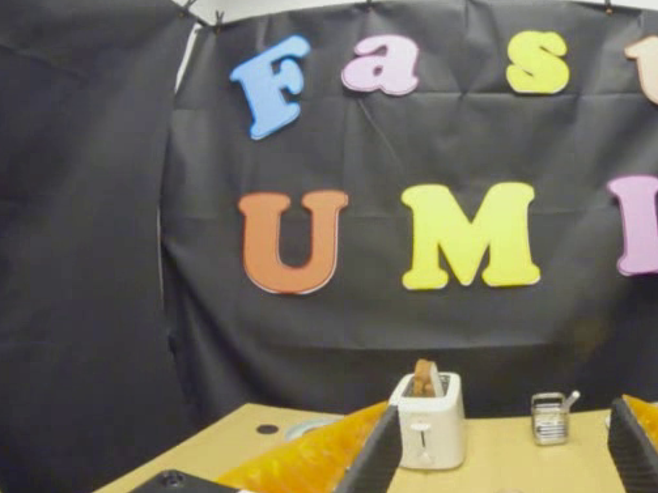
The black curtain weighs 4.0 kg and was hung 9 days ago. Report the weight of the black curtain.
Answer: 4.0 kg
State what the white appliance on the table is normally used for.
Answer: Toasting bread
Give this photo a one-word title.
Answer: Letters
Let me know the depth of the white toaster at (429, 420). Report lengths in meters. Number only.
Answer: 0.669
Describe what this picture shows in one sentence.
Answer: A white toaster and a small metallic item sit on a light wooden table in front of a black curtain decorated with colorful letters, with parts of a gripper visible at the bottom.
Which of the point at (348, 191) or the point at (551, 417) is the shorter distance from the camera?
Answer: point at (551, 417)
